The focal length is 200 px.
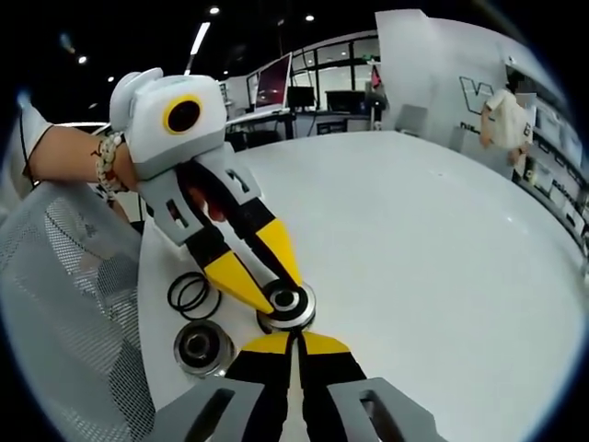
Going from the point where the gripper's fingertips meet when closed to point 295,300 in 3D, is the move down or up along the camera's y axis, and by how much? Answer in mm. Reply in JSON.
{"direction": "up", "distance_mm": 20}

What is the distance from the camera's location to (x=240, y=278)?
112mm

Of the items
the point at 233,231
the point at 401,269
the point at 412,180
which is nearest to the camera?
the point at 401,269

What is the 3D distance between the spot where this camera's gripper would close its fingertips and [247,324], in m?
0.04

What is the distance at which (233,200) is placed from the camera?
130mm

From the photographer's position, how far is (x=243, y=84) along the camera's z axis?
4.16 meters

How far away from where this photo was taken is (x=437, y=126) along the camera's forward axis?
152.7 centimetres

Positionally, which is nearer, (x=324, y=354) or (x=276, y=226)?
(x=324, y=354)

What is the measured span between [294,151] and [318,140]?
0.17m

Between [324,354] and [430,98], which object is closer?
[324,354]

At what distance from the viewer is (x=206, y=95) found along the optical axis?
0.09 m

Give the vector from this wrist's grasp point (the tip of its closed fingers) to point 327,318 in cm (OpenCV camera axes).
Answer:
(1.9, -0.2, 0.8)

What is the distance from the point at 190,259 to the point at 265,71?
920 mm

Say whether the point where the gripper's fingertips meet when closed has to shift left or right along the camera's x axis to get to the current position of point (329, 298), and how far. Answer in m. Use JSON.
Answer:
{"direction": "right", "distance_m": 0.022}

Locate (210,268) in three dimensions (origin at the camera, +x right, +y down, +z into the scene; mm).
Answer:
(-51, 19, 107)

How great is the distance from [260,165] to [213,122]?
12.48 inches

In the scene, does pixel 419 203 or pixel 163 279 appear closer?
pixel 163 279

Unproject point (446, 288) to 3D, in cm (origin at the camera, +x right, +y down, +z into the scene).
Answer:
(14.0, 4.8, 13.7)

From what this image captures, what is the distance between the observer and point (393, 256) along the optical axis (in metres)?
0.18

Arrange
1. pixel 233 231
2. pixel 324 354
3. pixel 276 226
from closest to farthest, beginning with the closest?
pixel 324 354 → pixel 276 226 → pixel 233 231

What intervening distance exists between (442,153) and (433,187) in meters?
0.48

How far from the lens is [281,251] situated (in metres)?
0.13

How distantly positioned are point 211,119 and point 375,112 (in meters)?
2.64

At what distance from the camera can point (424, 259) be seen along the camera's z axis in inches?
6.65

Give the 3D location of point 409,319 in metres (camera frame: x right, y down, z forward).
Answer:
(0.088, 0.064, 0.122)

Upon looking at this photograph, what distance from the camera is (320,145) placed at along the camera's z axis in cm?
54.1

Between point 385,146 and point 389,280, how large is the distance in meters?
0.56
